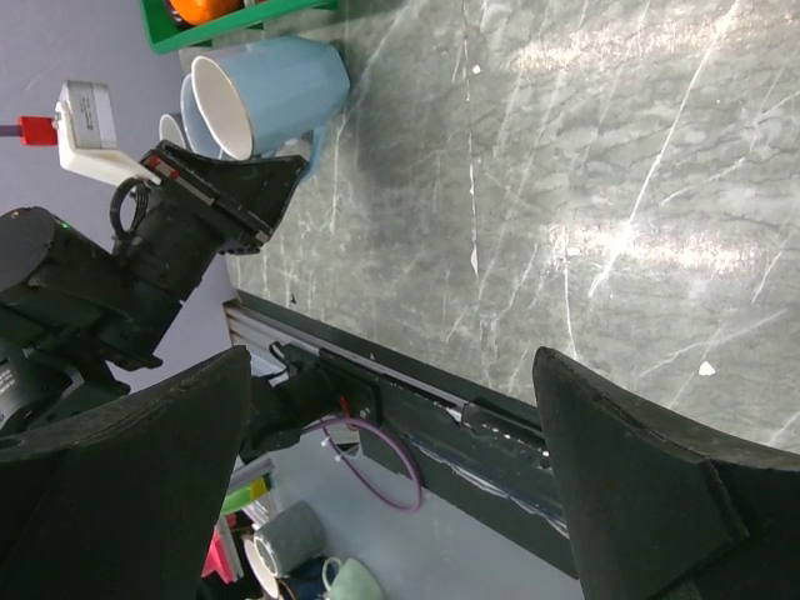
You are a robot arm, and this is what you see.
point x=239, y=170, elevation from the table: 123 millimeters.
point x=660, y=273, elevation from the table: 0 millimeters.
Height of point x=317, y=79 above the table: 46 millimeters.
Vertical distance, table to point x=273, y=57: 79 millimeters.
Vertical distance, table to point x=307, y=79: 55 millimeters.
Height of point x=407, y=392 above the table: 0 millimeters.
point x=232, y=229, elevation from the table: 148 millimeters.
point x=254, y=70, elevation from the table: 98 millimeters.
